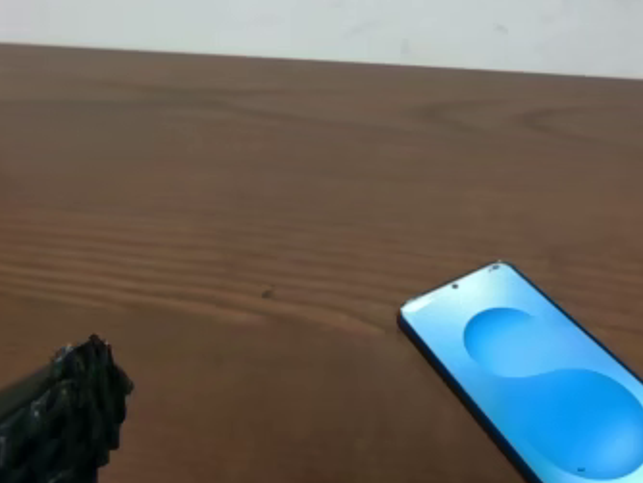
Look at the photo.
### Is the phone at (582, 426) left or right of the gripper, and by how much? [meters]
0.077 meters to the right

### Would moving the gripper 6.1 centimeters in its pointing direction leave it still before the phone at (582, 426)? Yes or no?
yes

